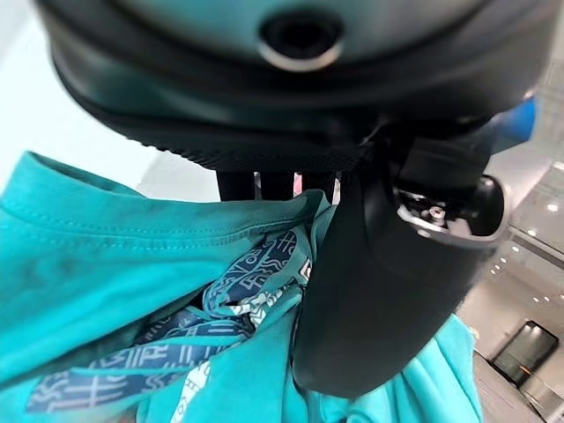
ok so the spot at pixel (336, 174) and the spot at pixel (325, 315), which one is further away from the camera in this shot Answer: The spot at pixel (336, 174).
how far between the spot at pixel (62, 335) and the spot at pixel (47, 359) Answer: 8 millimetres.
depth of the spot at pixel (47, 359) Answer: 81 millimetres.
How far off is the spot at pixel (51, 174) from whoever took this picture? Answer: 73 millimetres.
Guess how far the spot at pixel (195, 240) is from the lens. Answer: 90 millimetres.
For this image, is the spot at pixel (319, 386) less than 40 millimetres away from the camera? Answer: No.
